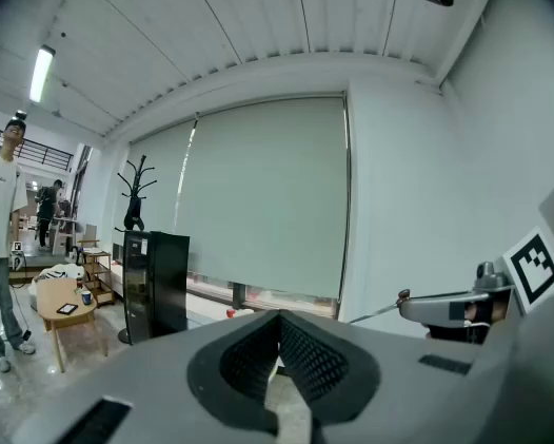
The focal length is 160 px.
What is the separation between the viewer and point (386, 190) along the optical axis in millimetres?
956

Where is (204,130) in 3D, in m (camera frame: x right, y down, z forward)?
(-0.861, -1.111, 1.690)

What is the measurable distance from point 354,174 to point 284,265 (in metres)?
0.92

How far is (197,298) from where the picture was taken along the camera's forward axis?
1.46m

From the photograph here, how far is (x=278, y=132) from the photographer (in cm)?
144.7

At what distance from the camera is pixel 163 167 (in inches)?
70.14

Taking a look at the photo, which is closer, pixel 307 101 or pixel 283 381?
pixel 283 381

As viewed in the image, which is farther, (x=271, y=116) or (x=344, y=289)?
(x=271, y=116)

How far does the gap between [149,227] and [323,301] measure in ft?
7.30

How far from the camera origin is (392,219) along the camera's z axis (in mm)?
922

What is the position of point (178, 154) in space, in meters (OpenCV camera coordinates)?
(-1.223, -0.858, 1.741)

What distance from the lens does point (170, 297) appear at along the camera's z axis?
1.04 m

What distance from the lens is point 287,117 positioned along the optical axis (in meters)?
1.45

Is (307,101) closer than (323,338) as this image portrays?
No

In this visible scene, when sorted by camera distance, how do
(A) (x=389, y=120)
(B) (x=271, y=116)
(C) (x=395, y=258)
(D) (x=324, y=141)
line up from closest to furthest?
1. (C) (x=395, y=258)
2. (A) (x=389, y=120)
3. (D) (x=324, y=141)
4. (B) (x=271, y=116)

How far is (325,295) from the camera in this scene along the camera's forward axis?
1.15m

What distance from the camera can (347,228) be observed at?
119.4 cm

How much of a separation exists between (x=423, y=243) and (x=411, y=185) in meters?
0.41

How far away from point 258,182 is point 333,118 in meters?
0.95

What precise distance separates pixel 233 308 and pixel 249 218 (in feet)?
2.86

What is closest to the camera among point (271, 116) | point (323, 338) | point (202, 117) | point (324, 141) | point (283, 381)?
point (323, 338)

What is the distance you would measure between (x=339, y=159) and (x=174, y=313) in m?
1.92

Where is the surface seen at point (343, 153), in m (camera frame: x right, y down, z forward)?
(0.577, -0.604, 1.274)
